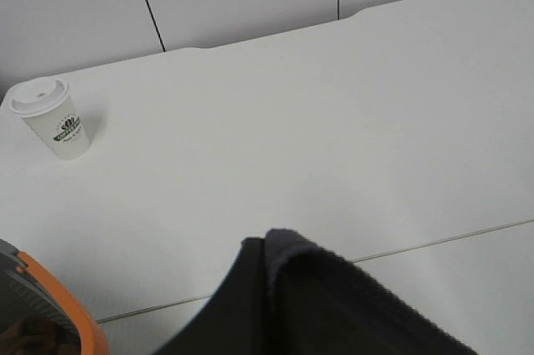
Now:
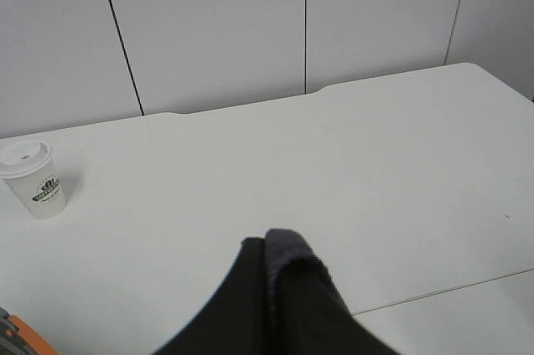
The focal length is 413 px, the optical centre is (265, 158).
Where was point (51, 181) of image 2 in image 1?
[71, 120]
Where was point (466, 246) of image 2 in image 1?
[520, 180]
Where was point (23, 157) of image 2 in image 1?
[40, 95]
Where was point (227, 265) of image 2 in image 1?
[254, 204]
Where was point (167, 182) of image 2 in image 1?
[190, 120]
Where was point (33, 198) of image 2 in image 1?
[55, 138]
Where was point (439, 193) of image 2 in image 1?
[490, 124]
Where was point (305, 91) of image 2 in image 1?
[338, 16]
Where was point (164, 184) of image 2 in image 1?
[187, 122]
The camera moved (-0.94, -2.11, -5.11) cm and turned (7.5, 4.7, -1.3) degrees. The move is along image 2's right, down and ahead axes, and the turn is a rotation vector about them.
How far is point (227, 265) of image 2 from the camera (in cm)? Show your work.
In image 1: (254, 204)
Lens distortion: small
Without the rotation = (254, 204) rotated by (-7.5, -4.7, 1.3) degrees = (218, 260)
Shift in x = 218 - 227 = -9 px, too small to triangulate
Estimated depth: about 62.9 cm
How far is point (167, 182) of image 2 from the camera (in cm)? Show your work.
In image 1: (190, 120)
Lens distortion: small
Without the rotation = (190, 120) rotated by (-7.5, -4.7, 1.3) degrees = (155, 172)
Shift in x = 155 - 167 = -12 px
Pixels from centre = 155 - 265 = -110 px
Depth = (focal length * move right - pixels from centre * move ahead) / shift = (413 * (-0.94) - (-110) * (-5.11)) / (-12) = (-388.22 - 562.1) / (-12) = -950.32 / (-12) = 79.2 cm
